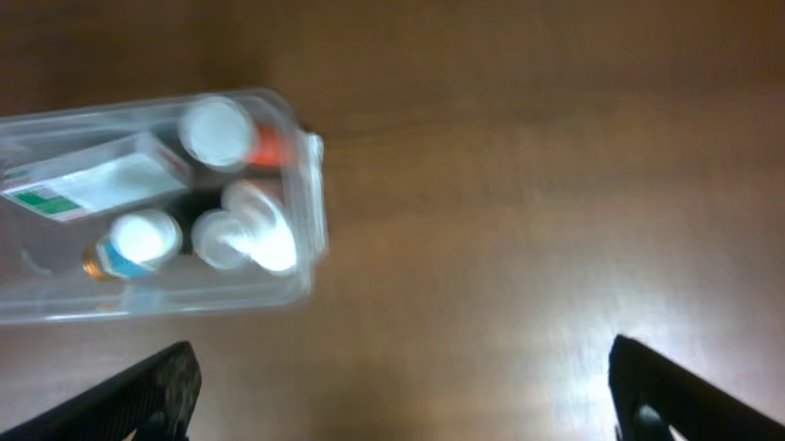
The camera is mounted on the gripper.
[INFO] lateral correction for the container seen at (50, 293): Left
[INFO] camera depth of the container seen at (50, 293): 14.7 inches
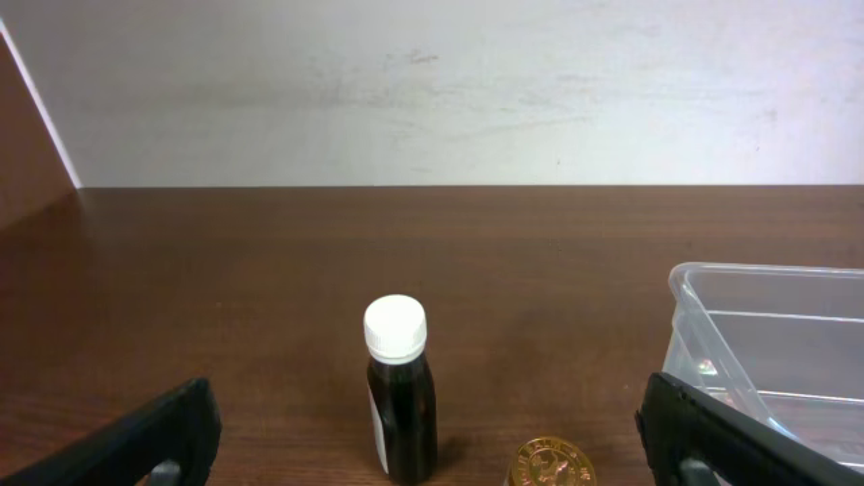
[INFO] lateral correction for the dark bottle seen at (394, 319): Left
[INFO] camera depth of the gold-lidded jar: 8.1 inches
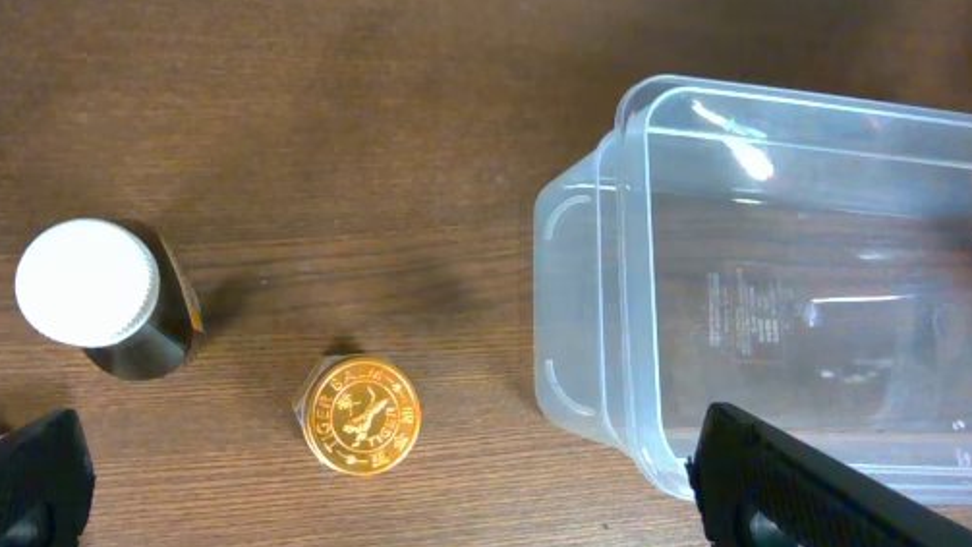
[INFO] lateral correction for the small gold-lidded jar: Left
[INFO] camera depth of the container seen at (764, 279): 12.3 inches
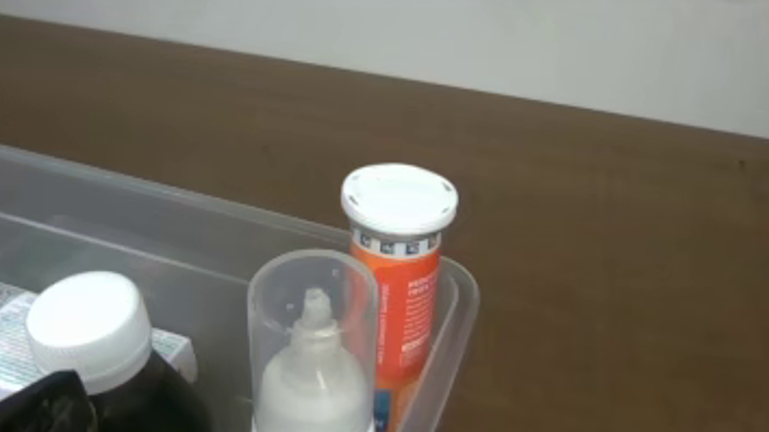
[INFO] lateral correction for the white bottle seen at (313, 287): Left
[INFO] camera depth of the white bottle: 6.6 inches
